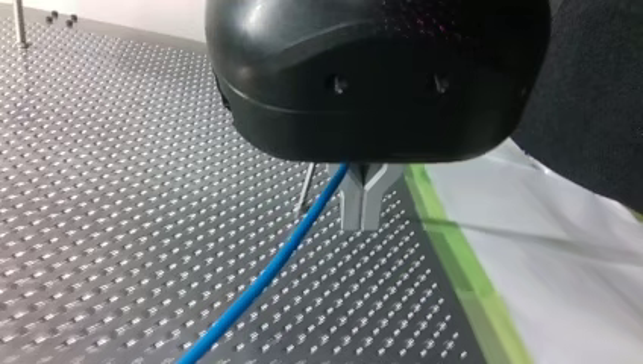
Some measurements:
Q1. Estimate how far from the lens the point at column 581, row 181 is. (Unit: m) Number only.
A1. 0.828

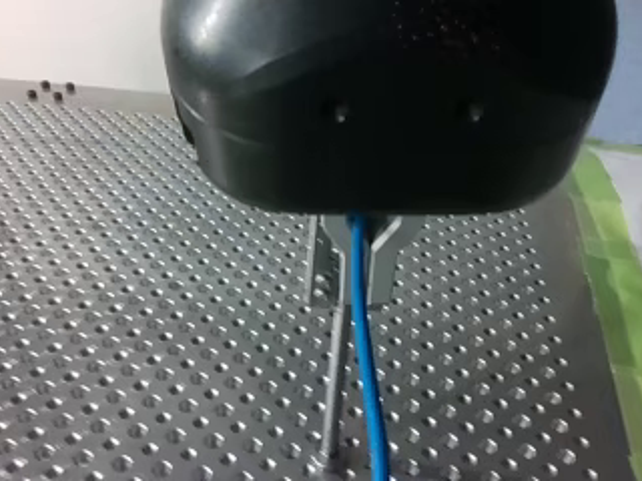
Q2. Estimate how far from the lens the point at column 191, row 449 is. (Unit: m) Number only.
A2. 0.305

